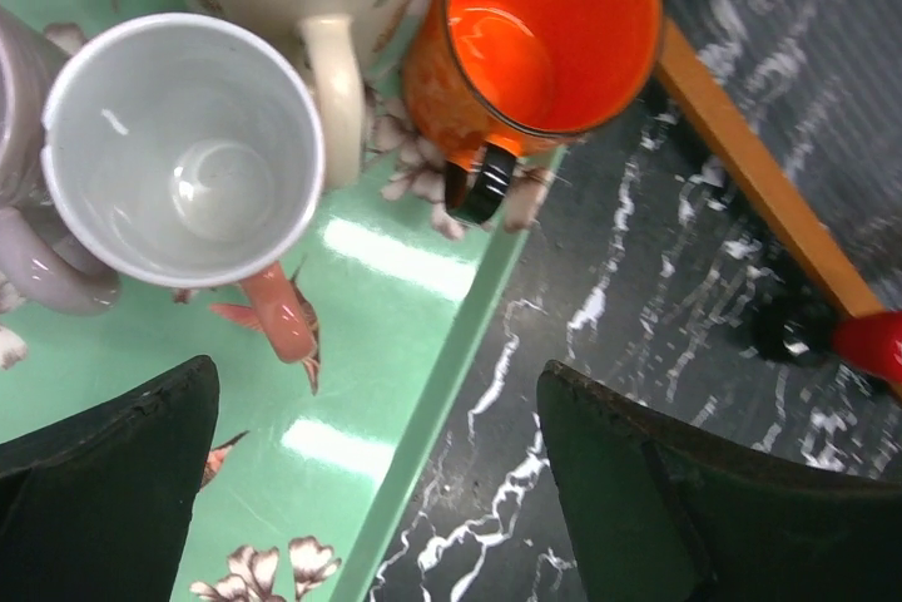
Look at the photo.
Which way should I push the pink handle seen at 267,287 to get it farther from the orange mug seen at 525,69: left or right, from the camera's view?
Left.
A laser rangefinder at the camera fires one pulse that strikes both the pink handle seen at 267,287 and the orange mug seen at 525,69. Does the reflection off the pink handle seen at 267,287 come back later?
No.
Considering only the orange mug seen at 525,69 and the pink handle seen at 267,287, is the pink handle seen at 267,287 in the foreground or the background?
The foreground.
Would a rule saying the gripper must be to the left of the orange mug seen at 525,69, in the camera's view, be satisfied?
Yes.
